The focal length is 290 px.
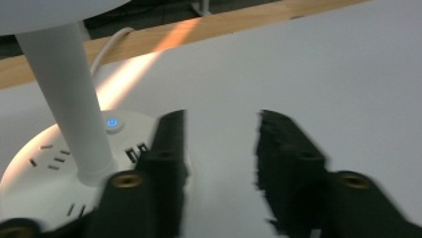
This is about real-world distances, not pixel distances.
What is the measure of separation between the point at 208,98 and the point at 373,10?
0.341 m

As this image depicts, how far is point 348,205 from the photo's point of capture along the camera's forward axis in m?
0.064

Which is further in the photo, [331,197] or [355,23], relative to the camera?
[355,23]

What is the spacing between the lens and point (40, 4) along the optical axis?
79 mm

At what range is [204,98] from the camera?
28.2 cm

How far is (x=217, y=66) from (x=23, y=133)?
200 millimetres

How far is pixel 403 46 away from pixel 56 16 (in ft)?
1.379

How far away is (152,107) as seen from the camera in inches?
10.56

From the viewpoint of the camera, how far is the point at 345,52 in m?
0.361

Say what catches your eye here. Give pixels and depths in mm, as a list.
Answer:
- slim stem (68, 99): 127 mm

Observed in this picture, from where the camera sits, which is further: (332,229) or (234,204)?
(234,204)

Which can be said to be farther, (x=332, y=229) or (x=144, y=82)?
(x=144, y=82)

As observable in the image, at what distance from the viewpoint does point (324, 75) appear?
0.322 metres

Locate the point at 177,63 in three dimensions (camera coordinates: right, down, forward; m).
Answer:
(-0.038, -0.062, 0.324)

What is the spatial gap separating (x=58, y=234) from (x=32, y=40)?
0.253 feet

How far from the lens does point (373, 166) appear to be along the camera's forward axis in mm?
233

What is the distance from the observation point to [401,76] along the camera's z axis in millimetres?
329

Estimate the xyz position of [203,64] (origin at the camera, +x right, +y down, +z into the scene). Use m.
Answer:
(-0.010, -0.060, 0.325)
